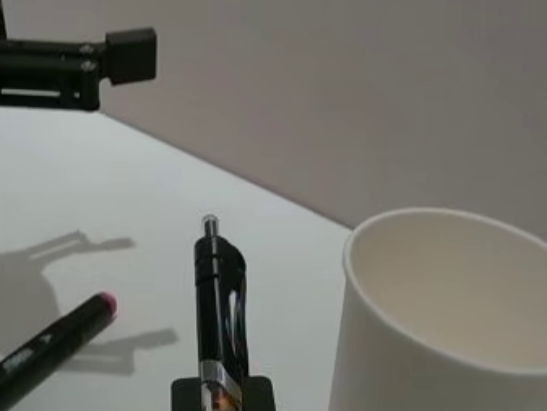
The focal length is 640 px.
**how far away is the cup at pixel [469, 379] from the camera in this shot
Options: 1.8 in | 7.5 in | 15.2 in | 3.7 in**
7.5 in

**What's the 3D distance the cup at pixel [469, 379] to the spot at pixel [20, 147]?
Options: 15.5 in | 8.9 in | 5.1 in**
15.5 in

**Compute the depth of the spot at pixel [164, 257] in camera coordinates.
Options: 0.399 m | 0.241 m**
0.399 m

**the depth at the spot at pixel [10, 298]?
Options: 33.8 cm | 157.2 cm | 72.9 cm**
33.8 cm

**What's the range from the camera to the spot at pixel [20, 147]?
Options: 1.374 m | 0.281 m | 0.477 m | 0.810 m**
0.477 m

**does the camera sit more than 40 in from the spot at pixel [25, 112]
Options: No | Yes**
No

